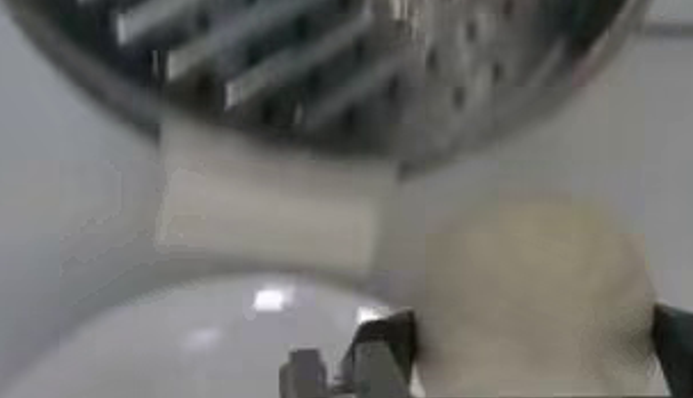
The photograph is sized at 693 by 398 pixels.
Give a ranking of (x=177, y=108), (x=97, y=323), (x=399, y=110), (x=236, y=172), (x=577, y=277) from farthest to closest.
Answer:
(x=97, y=323)
(x=399, y=110)
(x=177, y=108)
(x=236, y=172)
(x=577, y=277)

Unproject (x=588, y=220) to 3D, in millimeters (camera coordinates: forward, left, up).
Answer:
(229, -76, -7)

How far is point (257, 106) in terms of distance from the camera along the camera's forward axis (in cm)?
34.3

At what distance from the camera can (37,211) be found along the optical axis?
46.9cm

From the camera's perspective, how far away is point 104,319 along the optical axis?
44.4 cm

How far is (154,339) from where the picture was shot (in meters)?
0.455

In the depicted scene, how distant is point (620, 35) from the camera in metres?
0.299

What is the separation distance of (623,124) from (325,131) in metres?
0.274

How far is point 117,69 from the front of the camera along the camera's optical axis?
1.070 feet

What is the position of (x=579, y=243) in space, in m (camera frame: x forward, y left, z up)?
(0.227, -0.072, -0.014)

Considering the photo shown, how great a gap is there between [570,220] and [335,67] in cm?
15.9

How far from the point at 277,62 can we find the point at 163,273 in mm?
180

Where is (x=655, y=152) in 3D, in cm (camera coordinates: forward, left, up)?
(52.6, -22.7, 3.4)

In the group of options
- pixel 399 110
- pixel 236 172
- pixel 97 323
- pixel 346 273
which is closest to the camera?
pixel 236 172

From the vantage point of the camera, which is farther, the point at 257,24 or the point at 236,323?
the point at 236,323

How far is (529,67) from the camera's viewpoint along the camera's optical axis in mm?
358

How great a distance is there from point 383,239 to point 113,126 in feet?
0.569

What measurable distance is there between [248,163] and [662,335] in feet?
0.514

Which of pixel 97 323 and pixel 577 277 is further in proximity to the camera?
pixel 97 323

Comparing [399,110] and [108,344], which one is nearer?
[399,110]

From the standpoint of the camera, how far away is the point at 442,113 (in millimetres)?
360

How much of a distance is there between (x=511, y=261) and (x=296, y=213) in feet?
0.306

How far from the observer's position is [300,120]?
34.7cm
